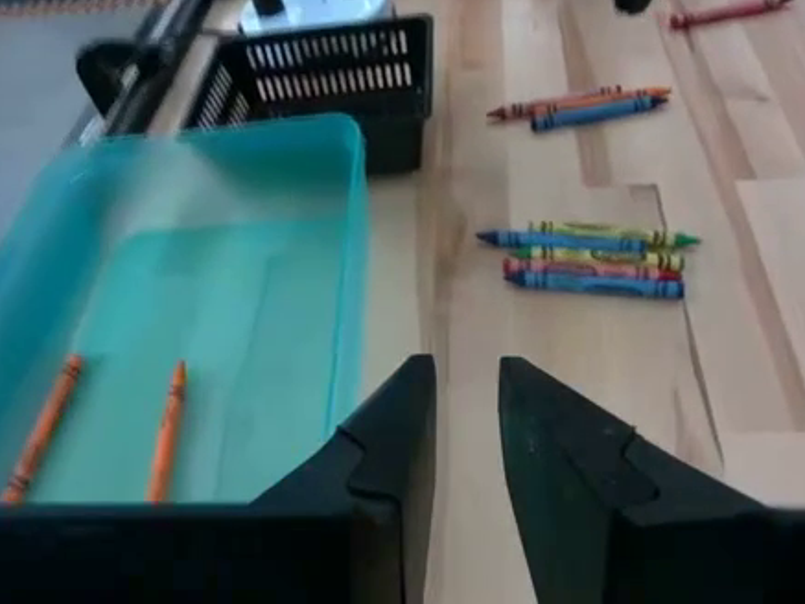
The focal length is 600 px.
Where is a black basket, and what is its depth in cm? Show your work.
Position in the image: (354, 70)
Opposite edges: (198, 94), (430, 94)
Apparent size = 430 - 198 = 232 px
True size ≈ 15.9 cm
Distance = focal length * true size / apparent size = 600 * 15.9 / 232 = 41.1 cm
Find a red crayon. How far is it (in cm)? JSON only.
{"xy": [759, 6], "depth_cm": 44.1}
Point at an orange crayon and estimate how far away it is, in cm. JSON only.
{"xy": [70, 372], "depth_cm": 32.1}
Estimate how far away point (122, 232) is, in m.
0.385
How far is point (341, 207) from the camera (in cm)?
37.1
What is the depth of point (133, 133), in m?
0.442
